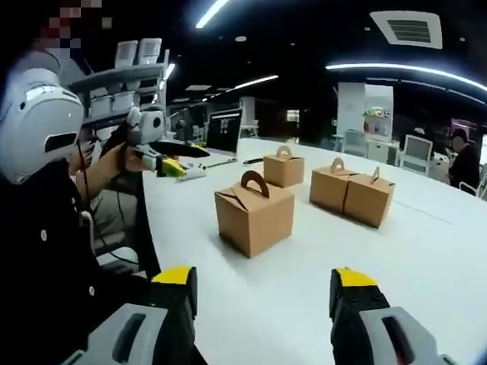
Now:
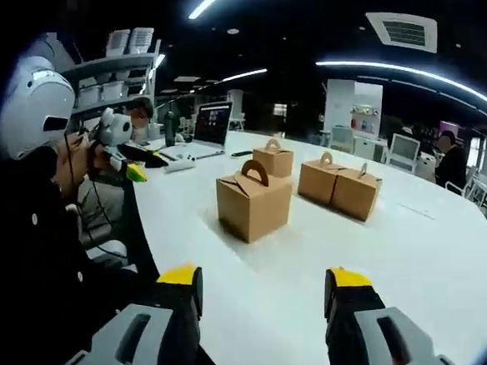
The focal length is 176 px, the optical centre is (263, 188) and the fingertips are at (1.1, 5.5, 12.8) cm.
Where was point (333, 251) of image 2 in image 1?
[342, 258]
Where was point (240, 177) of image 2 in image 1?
[239, 189]
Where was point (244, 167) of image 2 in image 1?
[243, 179]
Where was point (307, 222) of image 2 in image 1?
[316, 232]
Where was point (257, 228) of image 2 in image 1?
[258, 242]
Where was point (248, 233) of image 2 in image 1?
[250, 248]
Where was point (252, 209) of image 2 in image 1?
[251, 223]
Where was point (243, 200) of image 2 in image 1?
[242, 214]
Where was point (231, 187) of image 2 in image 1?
[229, 200]
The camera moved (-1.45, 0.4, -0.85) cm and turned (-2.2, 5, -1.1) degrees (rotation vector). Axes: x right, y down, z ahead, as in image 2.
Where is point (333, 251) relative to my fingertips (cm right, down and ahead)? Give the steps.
In image 1: (342, 258)
Lens distortion: too large to triangulate
Depth ≈ 26.3 cm
Right of the camera ≈ 11.5 cm
Down from the camera ≈ 10.5 cm
From the fingertips = (right, down, depth) − fingertips = (11.5, 10.5, 26.3) − (1.1, 5.5, 12.8) = (10.4, 5.0, 13.5) cm
Between the fingers? no
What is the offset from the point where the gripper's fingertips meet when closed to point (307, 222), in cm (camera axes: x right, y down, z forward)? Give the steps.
In image 1: (316, 232)
Lens distortion: small
Without the rotation = (316, 232) rotated by (2.2, -5, 1.1) degrees = (298, 225)
Disparity in x = 298 − 307 = -9 px, too small to triangulate
Depth ≈ 33.7 cm
Right of the camera ≈ 8.7 cm
Down from the camera ≈ 6.9 cm
From the fingertips = (right, down, depth) − fingertips = (8.7, 6.9, 33.7) − (1.1, 5.5, 12.8) = (7.6, 1.4, 20.9) cm
Between the fingers? no
